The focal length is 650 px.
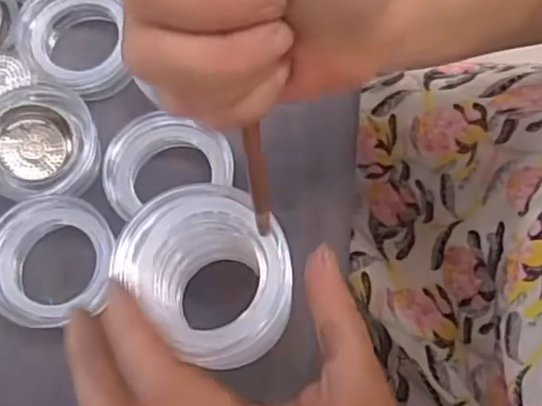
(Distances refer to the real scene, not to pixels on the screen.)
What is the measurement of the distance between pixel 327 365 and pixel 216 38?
0.409ft

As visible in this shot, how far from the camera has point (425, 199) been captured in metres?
0.48

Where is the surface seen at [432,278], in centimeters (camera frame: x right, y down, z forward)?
(11.4, 5.3, 45.4)

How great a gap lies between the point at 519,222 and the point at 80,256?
259 millimetres

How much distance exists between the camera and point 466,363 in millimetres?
412

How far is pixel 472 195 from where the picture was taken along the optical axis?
1.450 feet

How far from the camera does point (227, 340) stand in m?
0.25

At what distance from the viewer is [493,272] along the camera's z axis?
0.40 metres

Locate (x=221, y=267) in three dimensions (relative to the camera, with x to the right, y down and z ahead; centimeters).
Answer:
(-2.6, 3.5, 34.5)

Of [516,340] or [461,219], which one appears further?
[461,219]

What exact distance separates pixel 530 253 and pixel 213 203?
0.594 feet

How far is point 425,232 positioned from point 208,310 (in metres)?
0.20

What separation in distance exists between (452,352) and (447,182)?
0.12 metres

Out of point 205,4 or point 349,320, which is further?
point 349,320

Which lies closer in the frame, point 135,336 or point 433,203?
point 135,336

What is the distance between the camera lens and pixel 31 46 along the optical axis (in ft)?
1.24

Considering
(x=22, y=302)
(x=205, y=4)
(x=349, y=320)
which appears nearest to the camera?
(x=205, y=4)

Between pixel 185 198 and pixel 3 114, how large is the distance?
157 millimetres

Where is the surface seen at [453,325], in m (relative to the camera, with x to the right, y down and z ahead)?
(0.122, 0.082, 0.430)

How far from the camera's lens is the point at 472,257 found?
16.46 inches

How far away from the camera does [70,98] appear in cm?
37.2

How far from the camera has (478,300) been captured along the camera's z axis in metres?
0.41

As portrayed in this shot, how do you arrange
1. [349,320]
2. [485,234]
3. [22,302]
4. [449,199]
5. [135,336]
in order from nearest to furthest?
[135,336], [349,320], [22,302], [485,234], [449,199]
